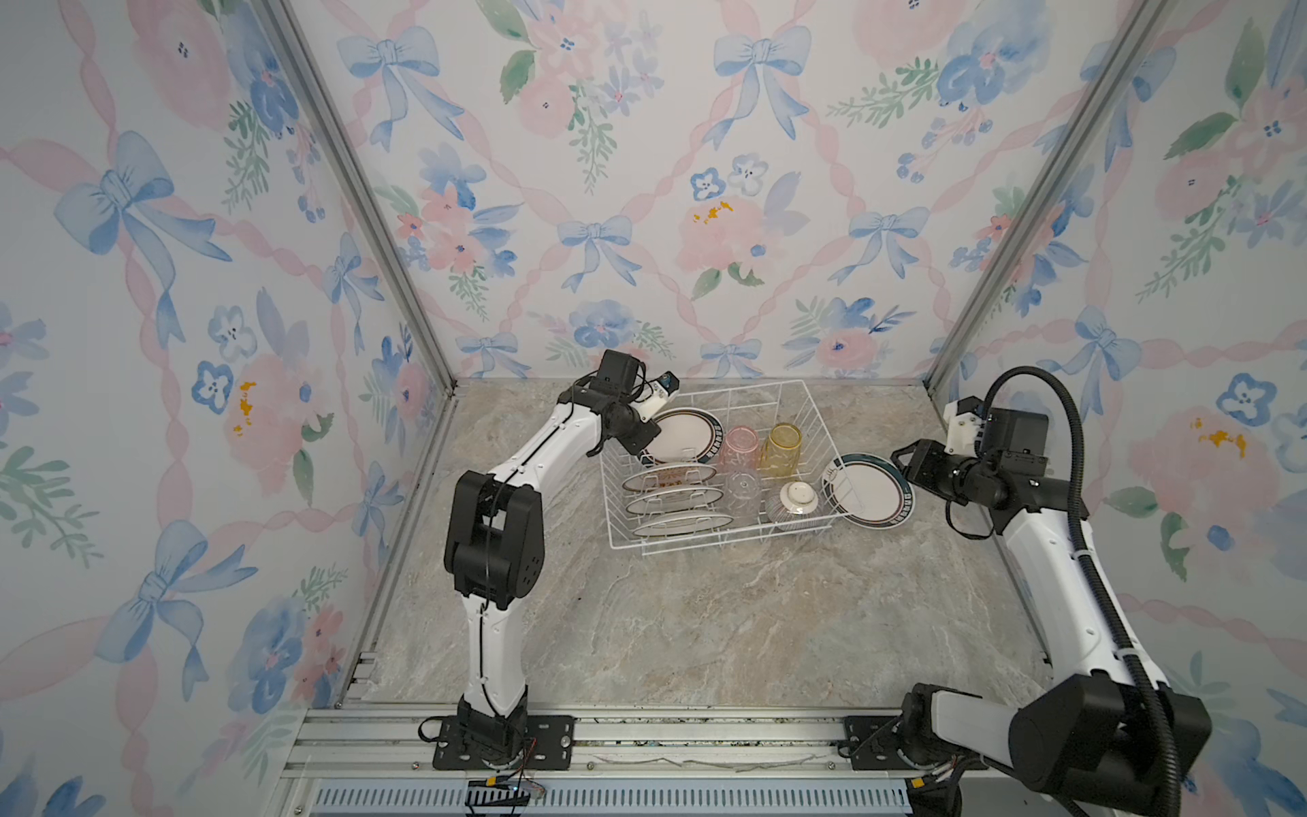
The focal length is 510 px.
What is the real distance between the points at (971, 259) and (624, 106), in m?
0.73
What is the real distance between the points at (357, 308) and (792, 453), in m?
0.85
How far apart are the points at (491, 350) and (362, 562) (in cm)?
52.8
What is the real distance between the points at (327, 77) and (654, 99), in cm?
50.1
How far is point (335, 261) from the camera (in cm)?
85.5
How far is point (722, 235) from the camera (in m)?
0.99
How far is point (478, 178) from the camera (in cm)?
89.8
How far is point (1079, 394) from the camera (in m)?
0.83
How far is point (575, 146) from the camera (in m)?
0.86
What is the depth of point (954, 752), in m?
0.69
